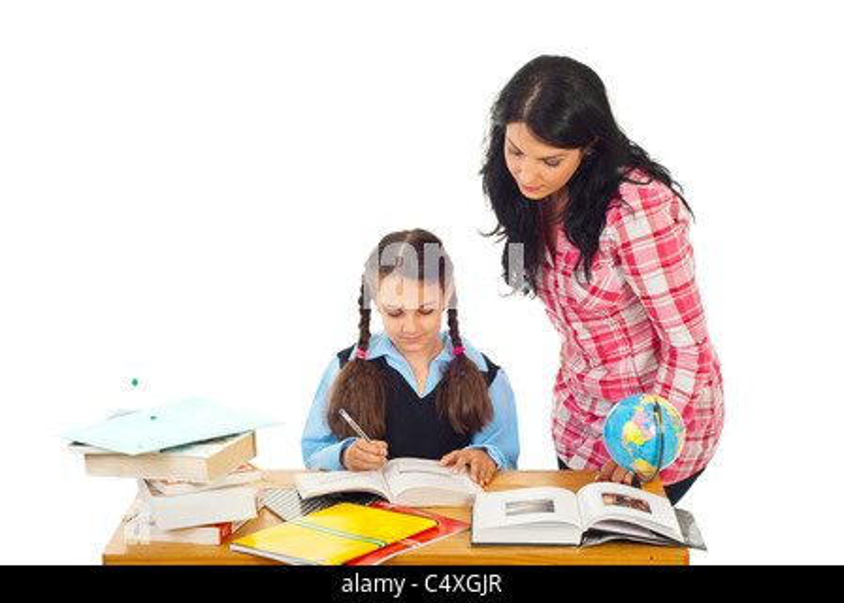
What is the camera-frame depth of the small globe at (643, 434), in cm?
261.9
